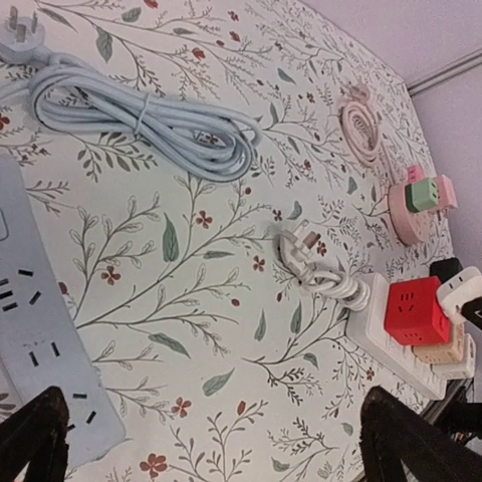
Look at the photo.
**To bring the white power strip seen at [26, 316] within the gripper's grasp, should the gripper travel toward the camera image's left side?**
yes

**If this image were projected onto a thin screen and watched from behind the screen, would the tan cube seen at [448, 353] appear to the left or right of the white power strip?**
left

**Suppose scene points in front of the lens get negative z values. Which object's z is the minimum of the two, the white power strip or the tan cube seen at [448, 353]?**
the tan cube

**Suppose a depth sensor's output is colored so far things are bright and near things are dark. Which of the white power strip or the red cube-shaped plug shows up darker?**
the white power strip

**If something struck the red cube-shaped plug on its right as seen in the photo, would the red cube-shaped plug move toward the middle or the edge of the frame?**
the middle

